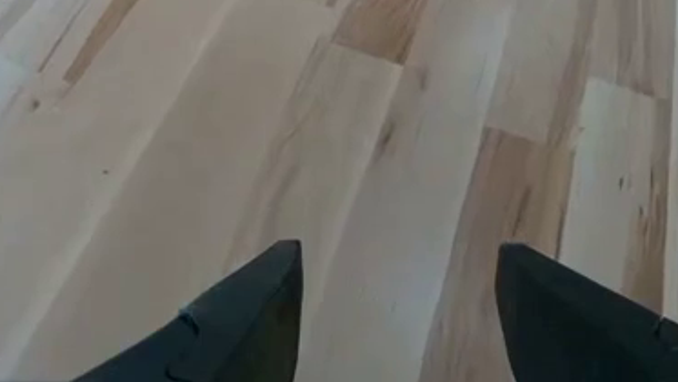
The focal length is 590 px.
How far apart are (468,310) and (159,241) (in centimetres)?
12.3

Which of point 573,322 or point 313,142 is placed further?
point 313,142

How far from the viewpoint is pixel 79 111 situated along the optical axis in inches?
10.06

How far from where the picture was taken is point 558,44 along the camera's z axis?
297 mm

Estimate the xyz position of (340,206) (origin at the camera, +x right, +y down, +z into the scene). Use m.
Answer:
(0.001, 0.006, 0.246)

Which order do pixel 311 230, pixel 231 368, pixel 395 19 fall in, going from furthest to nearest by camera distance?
pixel 395 19 > pixel 311 230 > pixel 231 368

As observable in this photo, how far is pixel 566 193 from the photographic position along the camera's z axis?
0.843 ft

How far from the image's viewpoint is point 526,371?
0.094m

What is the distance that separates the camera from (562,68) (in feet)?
0.951

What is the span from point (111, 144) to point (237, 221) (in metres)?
0.064

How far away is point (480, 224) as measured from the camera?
0.809ft

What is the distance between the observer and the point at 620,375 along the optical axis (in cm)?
6.8

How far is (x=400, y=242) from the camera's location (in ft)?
0.787

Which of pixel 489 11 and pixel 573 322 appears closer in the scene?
pixel 573 322

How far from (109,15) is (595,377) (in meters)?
0.274

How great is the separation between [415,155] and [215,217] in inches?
3.54

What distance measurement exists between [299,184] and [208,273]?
0.052 metres

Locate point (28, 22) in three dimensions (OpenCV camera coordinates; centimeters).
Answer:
(-14.6, -7.9, 27.5)

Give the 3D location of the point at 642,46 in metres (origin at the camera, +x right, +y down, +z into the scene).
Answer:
(0.160, -0.076, 0.302)

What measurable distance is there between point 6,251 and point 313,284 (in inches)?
4.59

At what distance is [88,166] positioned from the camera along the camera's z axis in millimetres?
244

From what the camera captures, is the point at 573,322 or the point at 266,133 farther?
the point at 266,133

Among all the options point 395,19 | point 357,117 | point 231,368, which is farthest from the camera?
point 395,19
